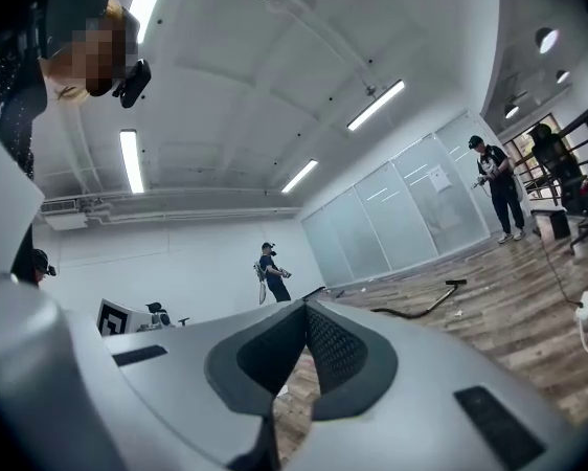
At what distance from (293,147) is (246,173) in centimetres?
154.2

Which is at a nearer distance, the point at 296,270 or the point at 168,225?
the point at 168,225

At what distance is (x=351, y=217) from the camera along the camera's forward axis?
13.473 ft

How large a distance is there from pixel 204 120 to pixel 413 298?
4560 mm

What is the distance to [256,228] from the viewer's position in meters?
4.718

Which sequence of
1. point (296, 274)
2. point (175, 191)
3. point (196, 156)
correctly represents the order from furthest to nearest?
point (296, 274) > point (196, 156) > point (175, 191)

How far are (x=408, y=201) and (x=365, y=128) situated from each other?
2176mm

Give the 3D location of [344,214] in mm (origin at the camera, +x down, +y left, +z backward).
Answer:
(-597, -1416, -4240)

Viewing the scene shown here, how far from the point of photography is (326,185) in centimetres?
453.9

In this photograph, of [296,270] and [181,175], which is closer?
[181,175]

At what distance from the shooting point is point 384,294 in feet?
8.201

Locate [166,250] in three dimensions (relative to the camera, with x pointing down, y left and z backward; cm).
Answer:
(37.2, 292.4, -313.4)

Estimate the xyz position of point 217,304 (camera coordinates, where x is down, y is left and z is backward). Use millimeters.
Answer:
(1588, 1786, -3358)

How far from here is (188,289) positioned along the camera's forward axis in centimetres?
313.3

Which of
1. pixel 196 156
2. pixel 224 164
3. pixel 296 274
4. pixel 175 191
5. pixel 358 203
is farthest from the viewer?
pixel 296 274

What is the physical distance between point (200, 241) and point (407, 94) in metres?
6.061

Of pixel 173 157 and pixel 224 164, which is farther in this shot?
pixel 224 164

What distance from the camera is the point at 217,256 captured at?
377.2 cm

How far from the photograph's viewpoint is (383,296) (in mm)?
2419

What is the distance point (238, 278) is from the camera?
12.654 ft

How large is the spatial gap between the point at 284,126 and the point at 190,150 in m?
2.119

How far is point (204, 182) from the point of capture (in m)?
3.994

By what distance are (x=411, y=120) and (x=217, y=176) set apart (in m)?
4.976
